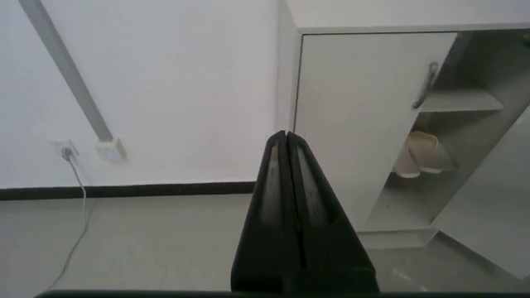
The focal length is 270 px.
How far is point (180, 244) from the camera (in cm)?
102.7
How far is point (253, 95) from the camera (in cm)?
84.6
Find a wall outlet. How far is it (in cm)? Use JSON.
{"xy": [111, 150], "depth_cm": 95.4}
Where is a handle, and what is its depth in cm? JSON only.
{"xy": [433, 66], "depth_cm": 47.3}
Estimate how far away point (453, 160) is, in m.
0.82
